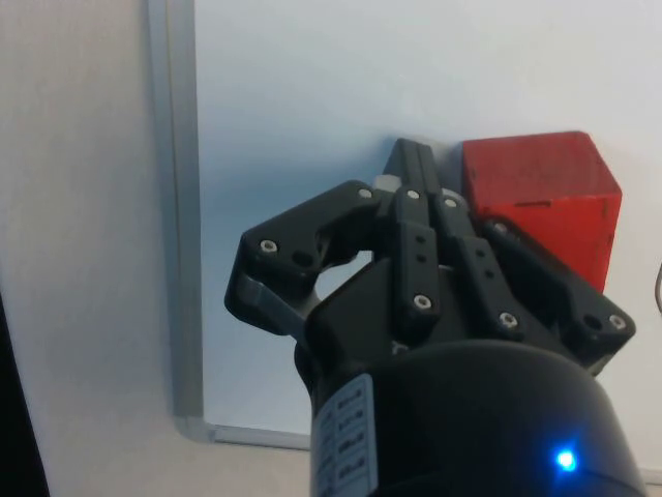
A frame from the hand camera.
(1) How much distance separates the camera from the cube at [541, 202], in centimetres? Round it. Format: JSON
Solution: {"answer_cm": 23}
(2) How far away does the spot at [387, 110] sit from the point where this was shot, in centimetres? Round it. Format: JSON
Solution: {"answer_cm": 26}
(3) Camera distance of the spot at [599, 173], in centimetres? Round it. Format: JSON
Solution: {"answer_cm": 24}
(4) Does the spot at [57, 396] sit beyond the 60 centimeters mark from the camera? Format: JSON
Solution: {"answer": false}
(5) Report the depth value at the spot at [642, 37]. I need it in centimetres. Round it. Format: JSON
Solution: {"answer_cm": 24}
